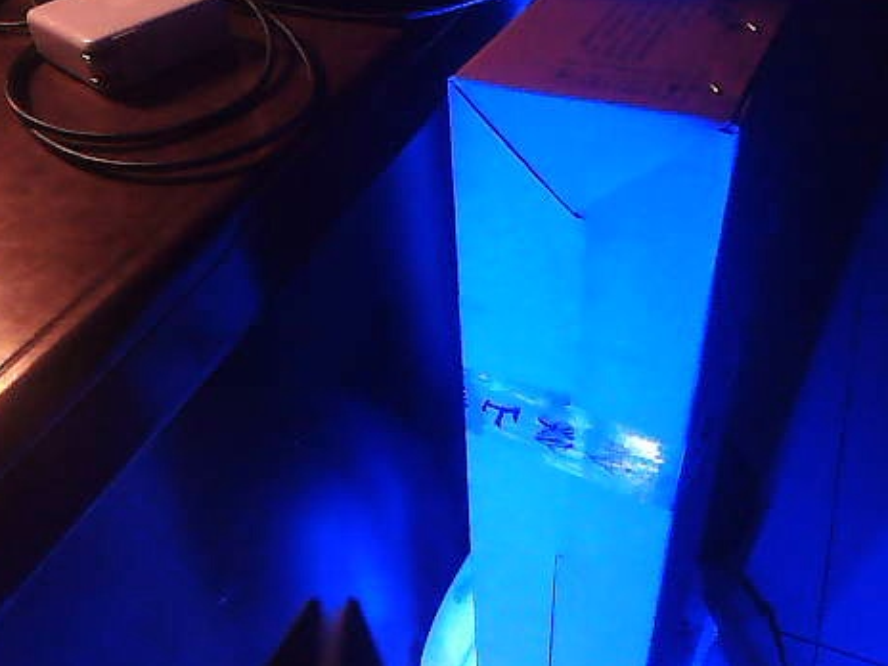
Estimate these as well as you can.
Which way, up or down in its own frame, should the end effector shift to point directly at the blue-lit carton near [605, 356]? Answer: down
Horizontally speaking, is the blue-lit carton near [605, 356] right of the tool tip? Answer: yep
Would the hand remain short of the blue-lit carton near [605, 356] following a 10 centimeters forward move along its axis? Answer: yep
